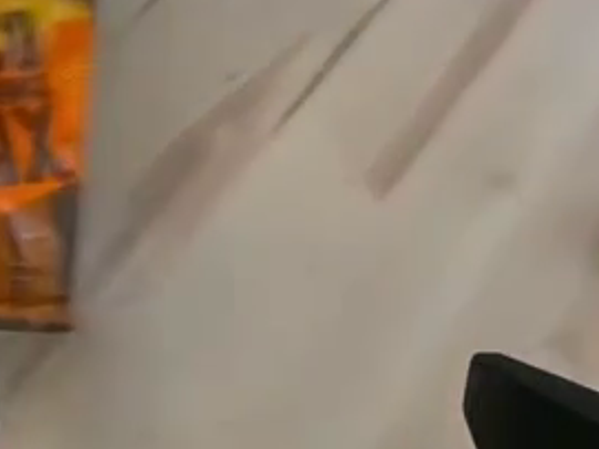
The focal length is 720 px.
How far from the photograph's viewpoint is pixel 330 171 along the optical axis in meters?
0.24

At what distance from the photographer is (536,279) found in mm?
286

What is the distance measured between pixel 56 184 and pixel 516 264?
18.4 cm

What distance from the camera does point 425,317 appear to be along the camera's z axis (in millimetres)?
257

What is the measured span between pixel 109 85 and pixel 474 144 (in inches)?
5.39

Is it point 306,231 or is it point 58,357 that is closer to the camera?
point 58,357

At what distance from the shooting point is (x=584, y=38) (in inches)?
12.21

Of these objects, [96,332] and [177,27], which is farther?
[177,27]

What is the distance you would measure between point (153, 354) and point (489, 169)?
14.4 centimetres

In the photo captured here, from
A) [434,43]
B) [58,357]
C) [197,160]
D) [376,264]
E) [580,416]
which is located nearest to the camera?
[580,416]

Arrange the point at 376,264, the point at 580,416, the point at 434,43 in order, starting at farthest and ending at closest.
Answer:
the point at 434,43
the point at 376,264
the point at 580,416

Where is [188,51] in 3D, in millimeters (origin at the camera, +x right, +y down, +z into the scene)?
(-34, -52, 218)

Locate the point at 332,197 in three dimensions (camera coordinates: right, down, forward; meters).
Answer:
(0.010, -0.008, 0.241)

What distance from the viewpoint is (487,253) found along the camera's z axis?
0.27 meters

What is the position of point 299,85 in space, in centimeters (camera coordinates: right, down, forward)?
(-0.1, -4.5, 23.8)

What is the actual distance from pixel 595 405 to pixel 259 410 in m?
0.14

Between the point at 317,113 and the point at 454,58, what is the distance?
0.209ft

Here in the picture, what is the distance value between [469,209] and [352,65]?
0.07 metres

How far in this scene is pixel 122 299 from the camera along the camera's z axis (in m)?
0.20

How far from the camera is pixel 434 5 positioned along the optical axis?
271 millimetres

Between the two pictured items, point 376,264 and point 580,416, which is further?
point 376,264

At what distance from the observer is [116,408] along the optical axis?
0.643 ft

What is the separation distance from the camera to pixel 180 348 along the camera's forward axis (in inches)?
8.19
